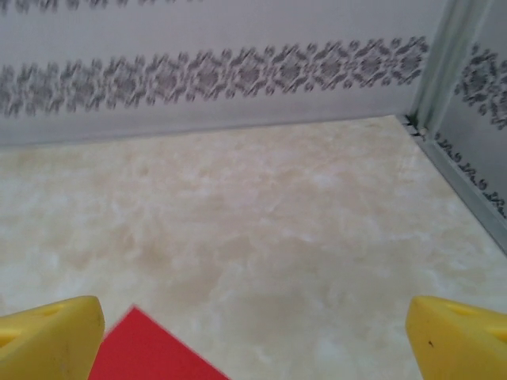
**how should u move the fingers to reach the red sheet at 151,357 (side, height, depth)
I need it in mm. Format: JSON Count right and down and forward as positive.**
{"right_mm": -78, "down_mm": 143, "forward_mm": 89}

